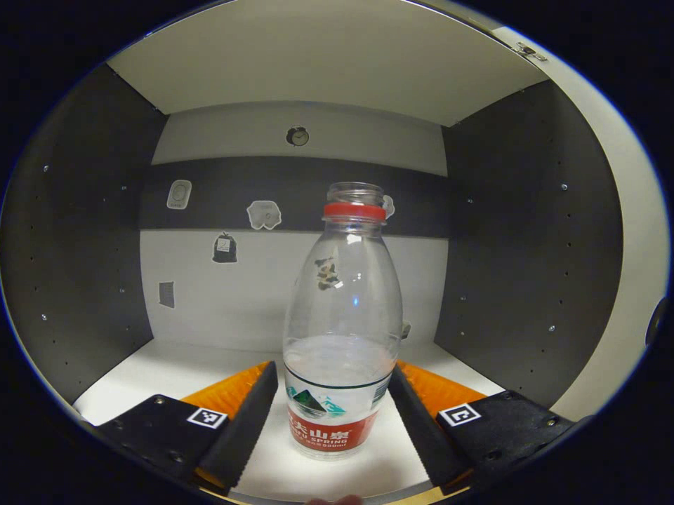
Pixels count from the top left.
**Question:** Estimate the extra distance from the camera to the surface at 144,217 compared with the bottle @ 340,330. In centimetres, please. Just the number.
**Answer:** 15.9

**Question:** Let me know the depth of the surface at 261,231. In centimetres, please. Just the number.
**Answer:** 29.1

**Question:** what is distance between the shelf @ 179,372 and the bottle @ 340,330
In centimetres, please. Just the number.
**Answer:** 27.8

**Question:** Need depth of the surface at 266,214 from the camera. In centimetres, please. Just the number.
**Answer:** 28.9

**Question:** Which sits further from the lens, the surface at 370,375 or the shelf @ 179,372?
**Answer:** shelf @ 179,372

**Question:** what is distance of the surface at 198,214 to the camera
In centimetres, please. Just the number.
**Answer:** 27.1

